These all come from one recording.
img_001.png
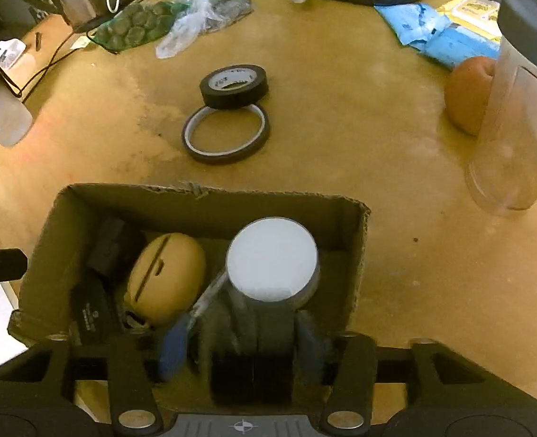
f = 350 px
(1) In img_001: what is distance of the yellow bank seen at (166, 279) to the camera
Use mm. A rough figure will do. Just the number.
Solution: 234
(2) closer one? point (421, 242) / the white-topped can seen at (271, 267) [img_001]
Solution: white-topped can seen at (271, 267)
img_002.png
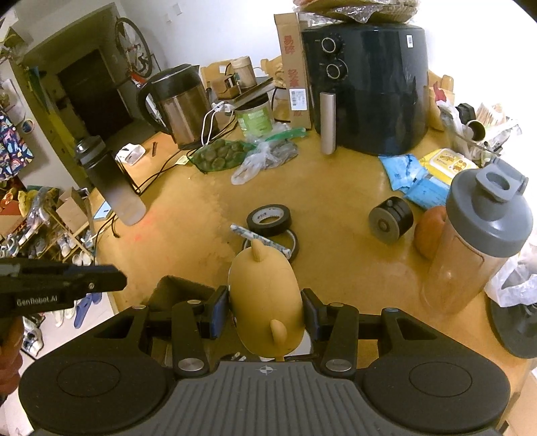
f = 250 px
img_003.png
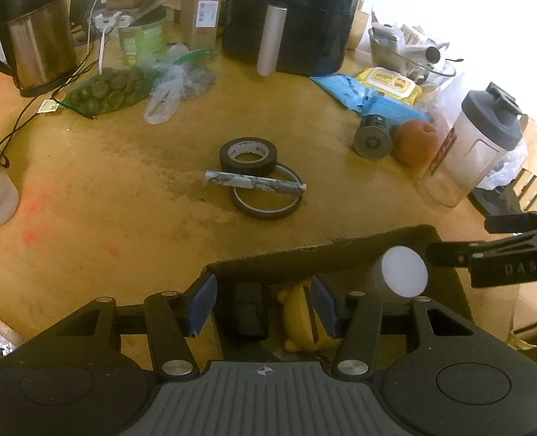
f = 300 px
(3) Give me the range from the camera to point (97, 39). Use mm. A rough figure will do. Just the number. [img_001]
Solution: 506
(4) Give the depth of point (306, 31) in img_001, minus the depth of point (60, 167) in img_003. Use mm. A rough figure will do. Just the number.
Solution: 87
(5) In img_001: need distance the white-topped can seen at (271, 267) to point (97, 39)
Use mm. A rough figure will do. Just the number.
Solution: 543
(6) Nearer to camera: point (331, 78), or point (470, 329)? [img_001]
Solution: point (470, 329)
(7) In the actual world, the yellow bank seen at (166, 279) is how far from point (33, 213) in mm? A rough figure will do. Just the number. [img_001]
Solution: 246
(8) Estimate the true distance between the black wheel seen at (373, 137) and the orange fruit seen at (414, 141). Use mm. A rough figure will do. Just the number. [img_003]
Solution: 67
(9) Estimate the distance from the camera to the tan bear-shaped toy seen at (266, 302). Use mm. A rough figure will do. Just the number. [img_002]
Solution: 107
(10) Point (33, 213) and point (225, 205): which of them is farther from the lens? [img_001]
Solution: point (33, 213)
